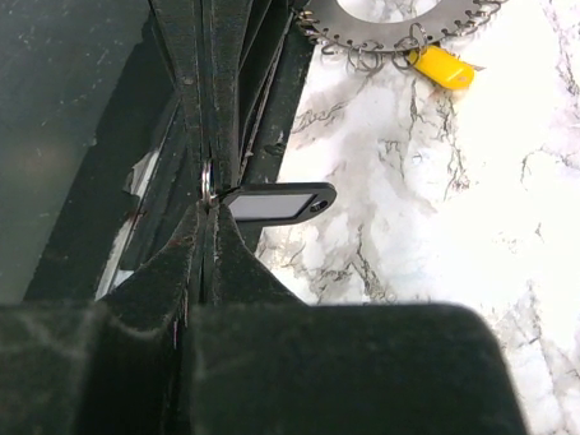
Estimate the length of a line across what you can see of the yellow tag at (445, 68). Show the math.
Real span ~ 3.7 cm
Edges: (421, 55), (470, 83)
Span in the image = sqrt((470 - 421)**2 + (83 - 55)**2) = 56 px
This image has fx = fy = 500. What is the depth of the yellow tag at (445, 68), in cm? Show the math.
Distance from the camera = focal length * real span / span in the image = 500 * 3.7 / 56 = 33.0 cm
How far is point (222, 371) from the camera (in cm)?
3.1
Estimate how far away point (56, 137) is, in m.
0.408
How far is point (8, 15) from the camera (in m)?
0.502
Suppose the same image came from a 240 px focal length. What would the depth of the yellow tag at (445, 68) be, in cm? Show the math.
Distance from the camera = focal length * real span / span in the image = 240 * 3.7 / 56 = 15.9 cm
